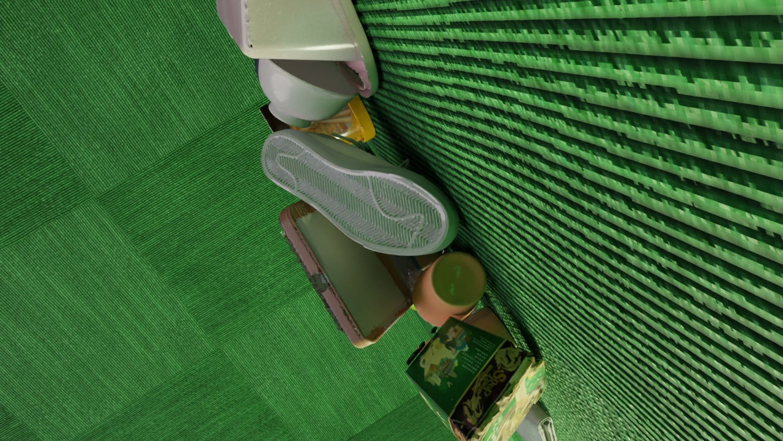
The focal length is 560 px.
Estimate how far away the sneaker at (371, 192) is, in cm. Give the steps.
Opposite edges: (261, 153), (456, 237)
Physical size parallel to the image plane ≈ 22.8 cm
Apparent size = √((456 - 261)² + (237 - 153)²) = 212 px
Distance from the camera = focal length · physical size / apparent size = 560 · 22.8 / 212 = 60.2 cm
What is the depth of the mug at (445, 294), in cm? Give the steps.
Opposite edges: (477, 259), (420, 316)
Physical size parallel to the image plane ≈ 9.0 cm
Apparent size = √((477 - 420)² + (316 - 259)²) = 81 px
Distance from the camera = focal length · physical size / apparent size = 560 · 9.0 / 81 = 62.2 cm
